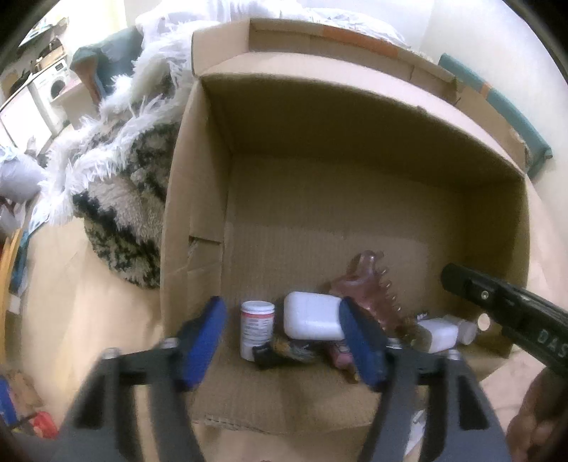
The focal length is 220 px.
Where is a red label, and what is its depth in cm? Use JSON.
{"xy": [256, 329], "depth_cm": 15.8}
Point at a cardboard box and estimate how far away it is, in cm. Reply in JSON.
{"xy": [199, 199], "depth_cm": 11.5}
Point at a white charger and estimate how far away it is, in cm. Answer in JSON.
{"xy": [440, 332], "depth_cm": 15.4}
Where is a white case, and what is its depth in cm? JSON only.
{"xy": [312, 315], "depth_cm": 15.7}
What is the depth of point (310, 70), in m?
0.099
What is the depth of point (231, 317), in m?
0.178
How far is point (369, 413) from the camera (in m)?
0.095
